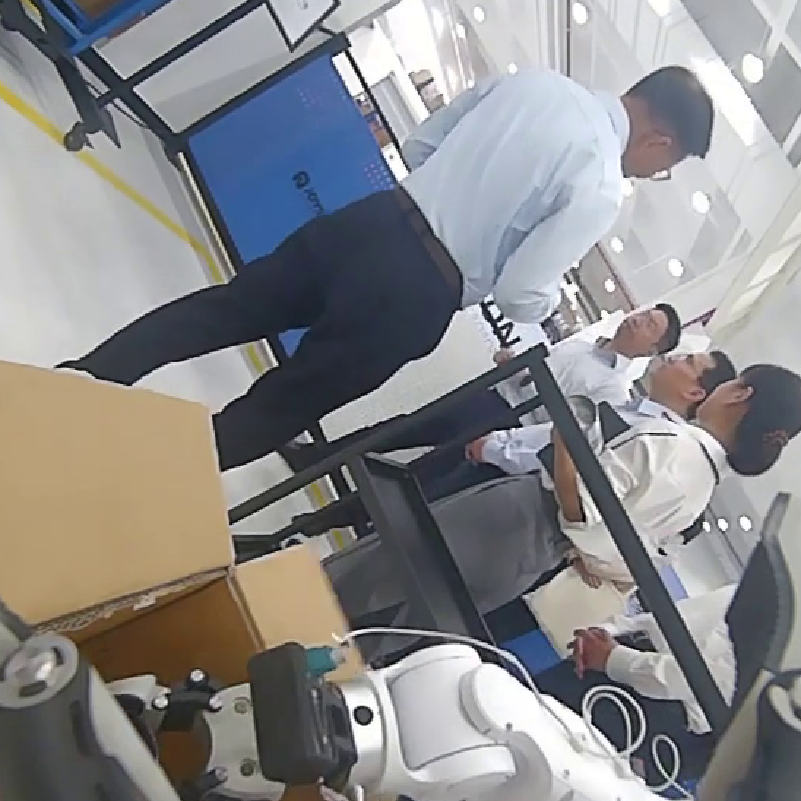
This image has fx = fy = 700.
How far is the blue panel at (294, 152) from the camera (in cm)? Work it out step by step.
Actual size ≈ 87.9 cm
Edges: (210, 199), (362, 116)
Apparent size = sqrt((362 - 210)^2 + (199 - 116)^2) = 173 px
Depth = focal length * actual size / apparent size = 700 * 87.9 / 173 = 355.7 cm
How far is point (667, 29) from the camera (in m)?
5.188
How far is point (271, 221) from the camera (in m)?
3.476
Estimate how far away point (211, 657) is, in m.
0.509
